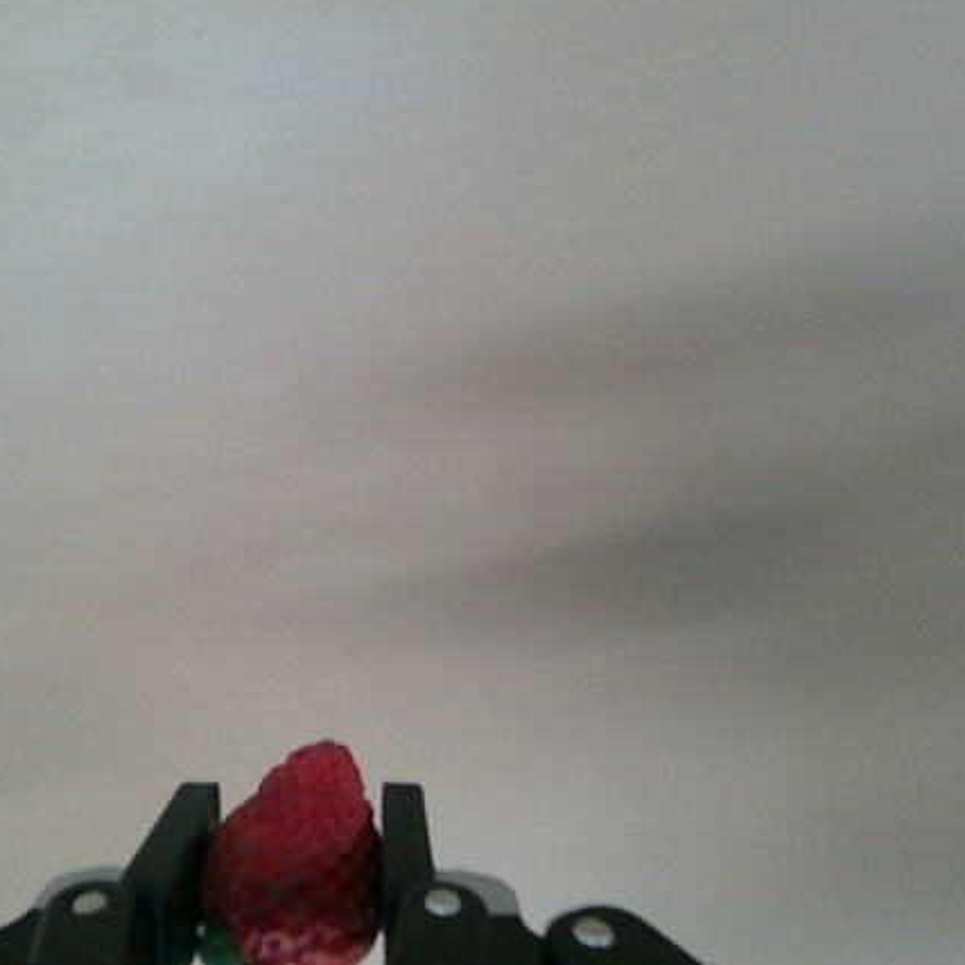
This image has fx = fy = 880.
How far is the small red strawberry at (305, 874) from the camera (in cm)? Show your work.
Actual span ≈ 3.1 cm
Edge pixels: (237, 953), (368, 803)
Apparent span = √((368 - 237)² + (953 - 803)²) = 199 px
Distance = focal length · actual span / apparent span = 880 · 3.1 / 199 = 13.7 cm
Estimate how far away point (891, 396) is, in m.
0.291
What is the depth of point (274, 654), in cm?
34.3
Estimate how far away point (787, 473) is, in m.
0.303
